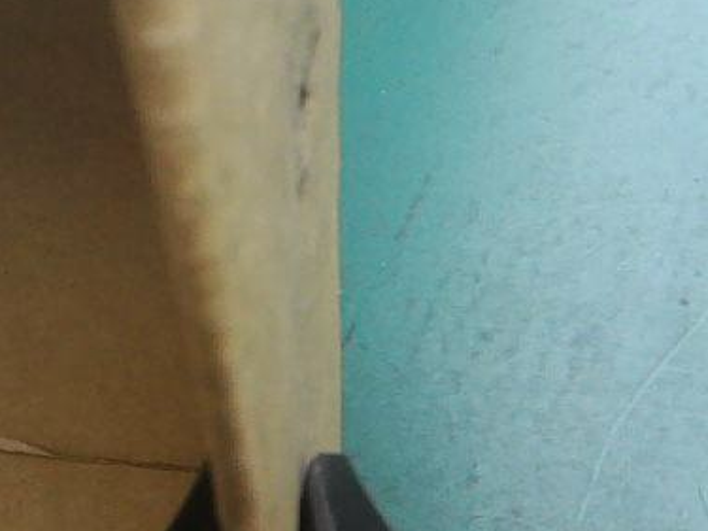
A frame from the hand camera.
<question>Checking: how far is the spot at pixel (586, 293) from my camera right now? A rough figure will do. Write numbers in words.</question>
<answer>Twenty-six centimetres.</answer>
<question>Would you say the spot at pixel (344, 142) lies more than 70 centimetres from where the camera is? Return a boolean.</question>
<answer>False</answer>
<question>How far back from the lens is the spot at pixel (193, 528)? A rough figure will do. Write numbers in words.</question>
<answer>Ten centimetres.</answer>
<question>how far away is the spot at pixel (588, 250) from the spot at pixel (193, 528)
A rough figure will do. Write numbers in words.</question>
<answer>Twenty centimetres.</answer>
